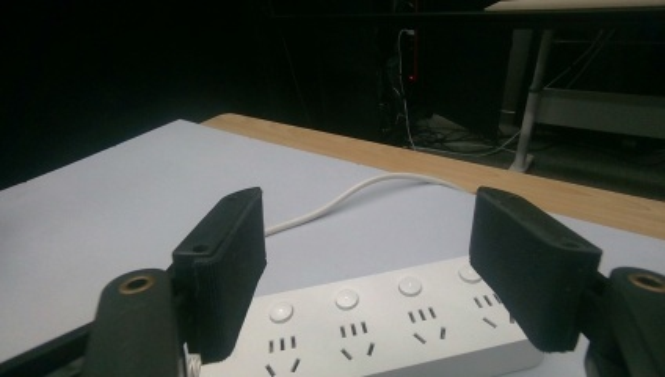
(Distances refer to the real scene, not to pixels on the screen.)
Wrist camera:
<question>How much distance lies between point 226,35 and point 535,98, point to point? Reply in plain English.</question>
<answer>The straight-line distance between point 226,35 and point 535,98 is 1.225 m.</answer>
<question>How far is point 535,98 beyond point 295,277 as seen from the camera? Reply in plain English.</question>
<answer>Taking point 295,277 as the reference, point 535,98 is farther away by 1.122 m.</answer>
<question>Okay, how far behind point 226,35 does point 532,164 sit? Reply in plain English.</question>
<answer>The distance from the camera to point 532,164 exceeds that to point 226,35 by 0.517 m.</answer>
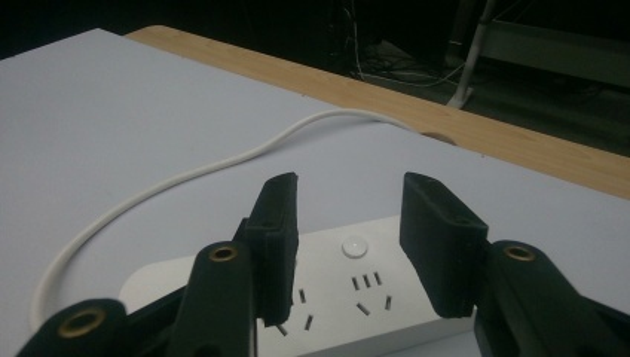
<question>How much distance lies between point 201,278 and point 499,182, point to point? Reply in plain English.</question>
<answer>The straight-line distance between point 201,278 and point 499,182 is 0.275 m.</answer>
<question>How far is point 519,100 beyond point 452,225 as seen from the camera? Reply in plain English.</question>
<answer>Taking point 452,225 as the reference, point 519,100 is farther away by 1.477 m.</answer>
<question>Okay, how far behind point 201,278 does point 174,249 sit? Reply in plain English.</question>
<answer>The distance from the camera to point 174,249 exceeds that to point 201,278 by 0.161 m.</answer>
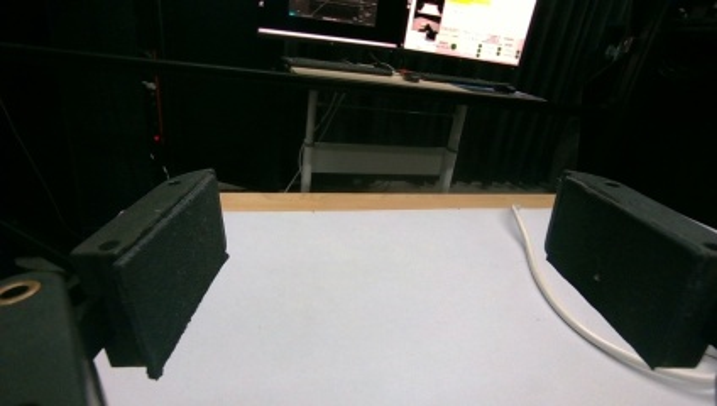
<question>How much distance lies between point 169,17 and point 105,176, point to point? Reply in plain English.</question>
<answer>The straight-line distance between point 169,17 and point 105,176 is 0.787 m.</answer>
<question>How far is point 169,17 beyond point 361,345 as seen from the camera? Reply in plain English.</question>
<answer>Taking point 361,345 as the reference, point 169,17 is farther away by 1.316 m.</answer>
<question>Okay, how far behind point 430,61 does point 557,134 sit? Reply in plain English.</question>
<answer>The distance from the camera to point 557,134 exceeds that to point 430,61 by 0.650 m.</answer>
